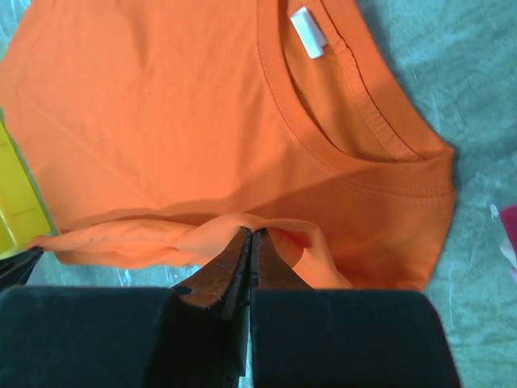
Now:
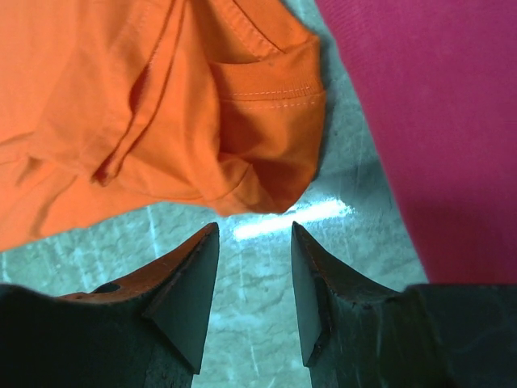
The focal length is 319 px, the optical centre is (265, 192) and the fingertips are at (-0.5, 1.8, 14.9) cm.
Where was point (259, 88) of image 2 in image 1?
[395, 184]
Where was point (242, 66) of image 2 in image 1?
[382, 166]
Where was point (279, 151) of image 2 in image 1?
[407, 235]
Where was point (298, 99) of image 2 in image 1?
[429, 197]
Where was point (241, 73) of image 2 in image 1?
[380, 170]
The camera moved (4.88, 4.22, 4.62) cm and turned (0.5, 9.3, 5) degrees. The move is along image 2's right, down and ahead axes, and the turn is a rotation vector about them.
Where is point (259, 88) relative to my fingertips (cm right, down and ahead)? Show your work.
In image 1: (395, 184)
Lens distortion: small
With the camera's turn undone = (395, 184) rotated by (-0.5, -9.3, -5) degrees = (337, 179)
Parallax in y = 179 - 88 = 91 px
Pixels from centre = 179 - 192 = -13 px
Depth = (focal length * move down - pixels from centre * move ahead) / parallax = (319 * 4.22 - (-13) * 4.62) / 91 = (1346.18 - (-60.06)) / 91 = 1406.24 / 91 = 15.5 cm
Right of the camera = (x - centre x) * depth / focal length = (259 - 265) * 15.5 / 319 = -0.3 cm
Down from the camera = (y - centre y) * depth / focal length = (88 - 192) * 15.5 / 319 = -5.1 cm
From the fingertips = (right, down, depth) - fingertips = (-0.3, -5.1, 15.5) - (-0.5, 1.8, 14.9) = (0.2, -6.9, 0.6) cm
Between the fingers? no
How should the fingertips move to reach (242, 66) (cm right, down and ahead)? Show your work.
In image 1: (382, 166)
Lens distortion: small
With the camera's turn undone = (382, 166) rotated by (-0.5, -9.3, -5) degrees = (324, 162)
Parallax in y = 162 - 66 = 96 px
Pixels from centre = 162 - 192 = -30 px
Depth = (focal length * move down - pixels from centre * move ahead) / parallax = (319 * 4.22 - (-30) * 4.62) / 96 = (1346.18 - (-138.6)) / 96 = 1484.78 / 96 = 15.5 cm
Right of the camera = (x - centre x) * depth / focal length = (242 - 265) * 15.5 / 319 = -1.1 cm
Down from the camera = (y - centre y) * depth / focal length = (66 - 192) * 15.5 / 319 = -6.1 cm
From the fingertips = (right, down, depth) - fingertips = (-1.1, -6.1, 15.5) - (-0.5, 1.8, 14.9) = (-0.6, -7.9, 0.6) cm
Between the fingers? no
